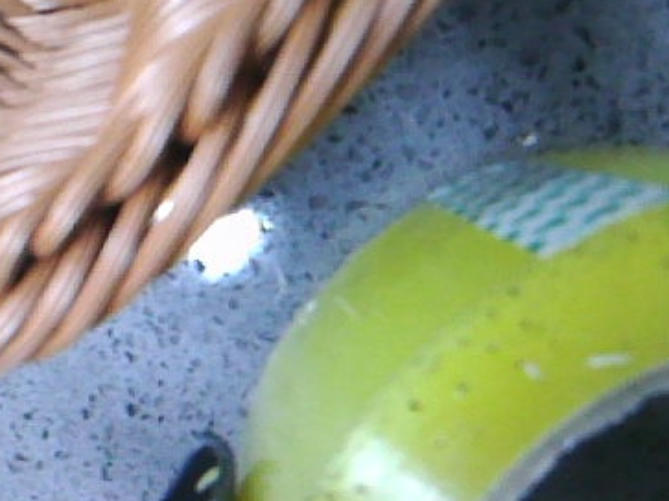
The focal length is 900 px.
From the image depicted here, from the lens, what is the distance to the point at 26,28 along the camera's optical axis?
0.442 feet

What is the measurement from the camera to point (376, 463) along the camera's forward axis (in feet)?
0.260

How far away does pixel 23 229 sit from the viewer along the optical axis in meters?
0.092

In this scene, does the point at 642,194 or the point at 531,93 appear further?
the point at 531,93

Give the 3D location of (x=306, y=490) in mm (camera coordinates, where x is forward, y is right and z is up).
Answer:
(84, -3, -22)

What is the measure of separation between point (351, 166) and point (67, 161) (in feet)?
0.220

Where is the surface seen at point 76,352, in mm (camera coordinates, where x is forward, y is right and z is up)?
(163, -47, -19)

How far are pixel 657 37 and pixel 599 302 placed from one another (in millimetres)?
90

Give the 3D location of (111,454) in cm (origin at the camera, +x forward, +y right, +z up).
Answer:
(16.6, -4.1, -3.8)

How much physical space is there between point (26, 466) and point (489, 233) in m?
0.112

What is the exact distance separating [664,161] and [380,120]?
66mm

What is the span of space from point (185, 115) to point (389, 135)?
0.070 m

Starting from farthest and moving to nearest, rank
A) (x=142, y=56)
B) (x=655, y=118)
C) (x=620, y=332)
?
(x=655, y=118) → (x=142, y=56) → (x=620, y=332)

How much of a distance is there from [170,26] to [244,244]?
0.062m

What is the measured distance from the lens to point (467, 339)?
7.8 centimetres

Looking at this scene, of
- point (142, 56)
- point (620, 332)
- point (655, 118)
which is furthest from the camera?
point (655, 118)

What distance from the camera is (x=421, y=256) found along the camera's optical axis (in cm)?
10.1

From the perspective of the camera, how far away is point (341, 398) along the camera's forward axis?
0.290ft

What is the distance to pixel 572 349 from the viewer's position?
0.075 meters

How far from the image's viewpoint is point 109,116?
9.5 centimetres

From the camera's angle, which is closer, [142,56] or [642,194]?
[642,194]

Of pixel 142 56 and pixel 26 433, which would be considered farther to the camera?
pixel 26 433

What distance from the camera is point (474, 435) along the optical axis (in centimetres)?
7.7
